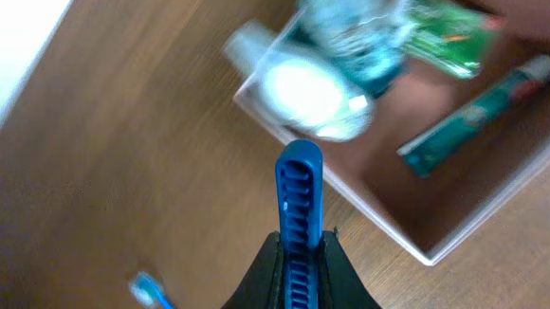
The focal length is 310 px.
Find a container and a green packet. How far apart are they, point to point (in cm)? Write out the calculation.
Container: pixel (429, 210), depth ≈ 29.7 cm
Green packet: pixel (446, 33), depth ≈ 26.0 cm
Difference in the image plane ≈ 15.9 cm
Depth difference = 29.7 − 26.0 = 3.7 cm
Straight-line distance = √(difference in the image plane² + depth difference²) = √(15.9² + 3.7²) = 16.3 cm
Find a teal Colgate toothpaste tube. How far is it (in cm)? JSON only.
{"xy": [424, 153], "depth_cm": 28.8}
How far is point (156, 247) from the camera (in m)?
0.371
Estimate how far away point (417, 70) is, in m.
0.293
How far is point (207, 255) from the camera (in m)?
0.356
